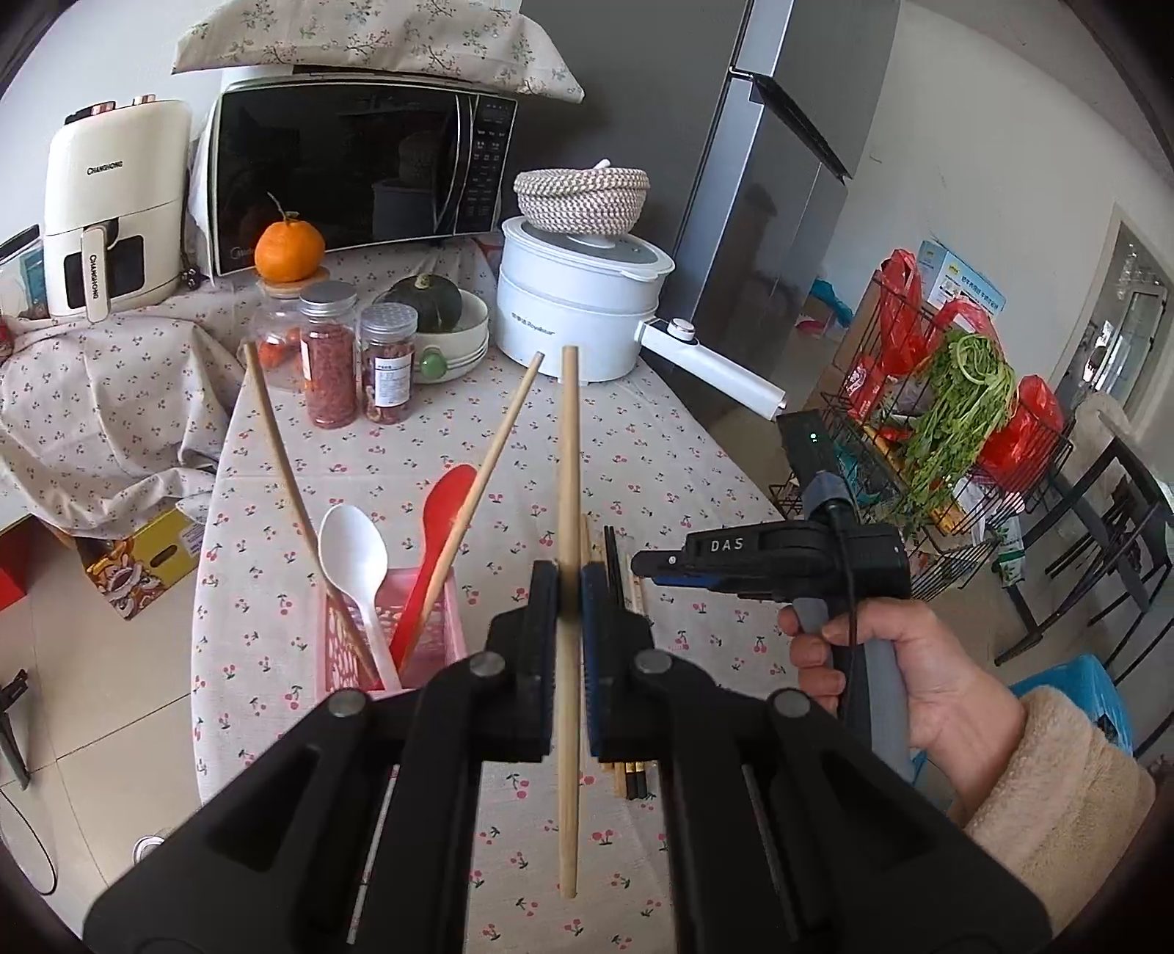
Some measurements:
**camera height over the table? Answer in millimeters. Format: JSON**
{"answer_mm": 306}

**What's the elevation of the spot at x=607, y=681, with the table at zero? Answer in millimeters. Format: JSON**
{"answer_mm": 232}

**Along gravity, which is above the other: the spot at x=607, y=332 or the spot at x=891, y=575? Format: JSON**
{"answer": "spot at x=891, y=575"}

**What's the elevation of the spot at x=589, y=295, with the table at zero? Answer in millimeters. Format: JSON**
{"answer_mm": 133}

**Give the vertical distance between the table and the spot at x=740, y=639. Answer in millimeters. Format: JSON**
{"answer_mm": 0}

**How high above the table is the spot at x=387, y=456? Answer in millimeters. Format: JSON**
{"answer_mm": 0}

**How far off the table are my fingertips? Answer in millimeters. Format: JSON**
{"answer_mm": 197}

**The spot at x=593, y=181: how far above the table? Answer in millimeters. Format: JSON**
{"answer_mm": 263}

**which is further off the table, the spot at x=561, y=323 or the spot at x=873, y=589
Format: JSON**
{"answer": "spot at x=873, y=589"}

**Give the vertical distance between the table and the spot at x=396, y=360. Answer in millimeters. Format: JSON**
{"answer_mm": 79}

